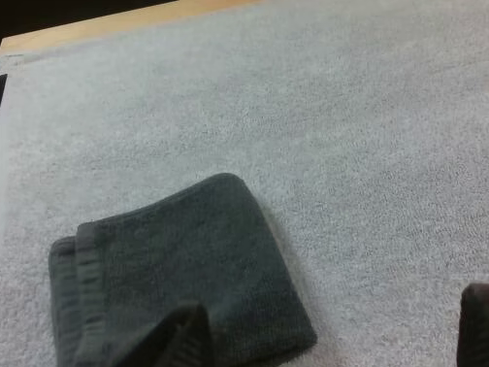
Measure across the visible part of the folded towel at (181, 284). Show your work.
True span ≈ 14.5 cm
Edge pixels: (52, 322), (282, 255)
Apparent span = √((282 - 52)² + (322 - 255)²) = 240 px
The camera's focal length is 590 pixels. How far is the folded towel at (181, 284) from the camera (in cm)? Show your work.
Distance = focal length × true span / apparent span = 590 × 14.5 / 240 = 35.6 cm
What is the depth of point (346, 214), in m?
0.419
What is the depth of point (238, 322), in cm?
33.4
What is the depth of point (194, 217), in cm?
39.9
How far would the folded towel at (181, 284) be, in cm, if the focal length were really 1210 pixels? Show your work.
Distance = focal length × true span / apparent span = 1210 × 14.5 / 240 = 73.1 cm
